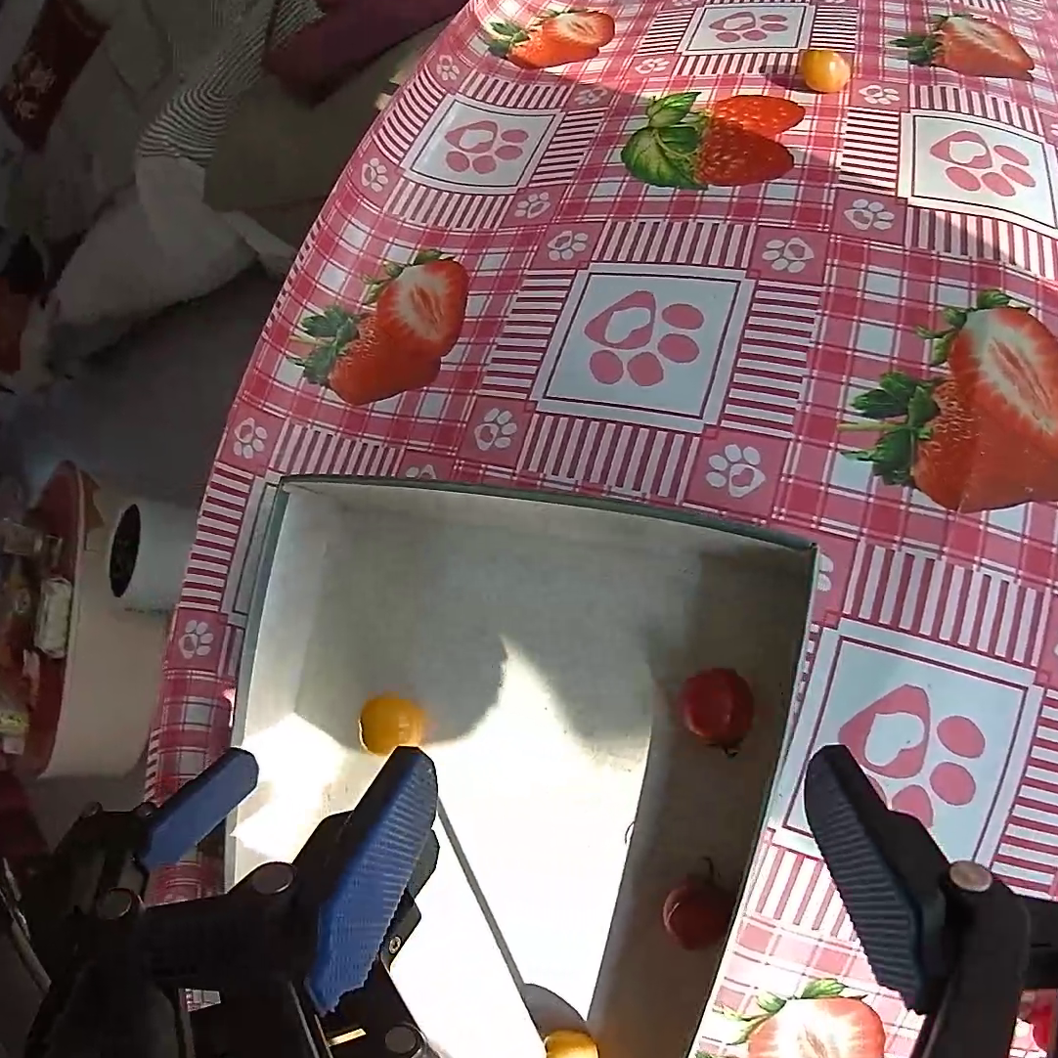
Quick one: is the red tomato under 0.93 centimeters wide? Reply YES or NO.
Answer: NO
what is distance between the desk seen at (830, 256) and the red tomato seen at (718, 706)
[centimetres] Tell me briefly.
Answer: Around 17.3 centimeters, point to point.
